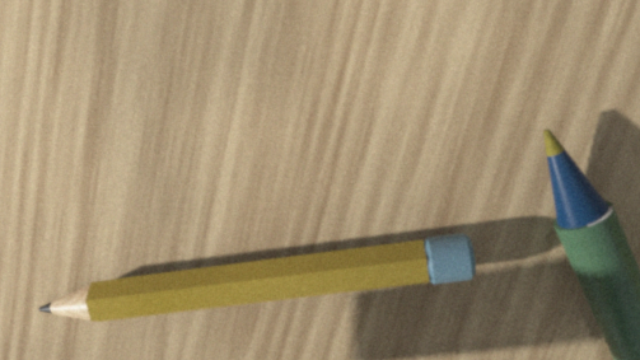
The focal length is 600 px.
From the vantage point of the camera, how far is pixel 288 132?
12.4cm

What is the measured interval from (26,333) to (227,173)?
0.209 ft

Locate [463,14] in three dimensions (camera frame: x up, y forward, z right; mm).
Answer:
(32, 115, 28)

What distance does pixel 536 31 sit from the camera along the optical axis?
0.115 metres

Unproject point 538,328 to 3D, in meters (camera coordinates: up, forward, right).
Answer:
(-0.033, 0.131, 0.048)

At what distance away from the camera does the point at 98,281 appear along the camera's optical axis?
13.0 cm

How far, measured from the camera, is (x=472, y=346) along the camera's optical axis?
5.27 inches

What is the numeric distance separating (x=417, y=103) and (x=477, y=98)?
12 mm

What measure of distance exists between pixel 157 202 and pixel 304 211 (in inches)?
1.27

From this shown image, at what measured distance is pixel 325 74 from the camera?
0.393 feet

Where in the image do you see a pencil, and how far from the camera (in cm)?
(272, 280), 12.3 cm

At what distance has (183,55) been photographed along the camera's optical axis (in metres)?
0.121

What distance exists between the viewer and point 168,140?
12.6cm

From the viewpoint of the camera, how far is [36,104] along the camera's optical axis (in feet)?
0.413

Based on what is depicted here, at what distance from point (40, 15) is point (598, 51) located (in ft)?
0.363
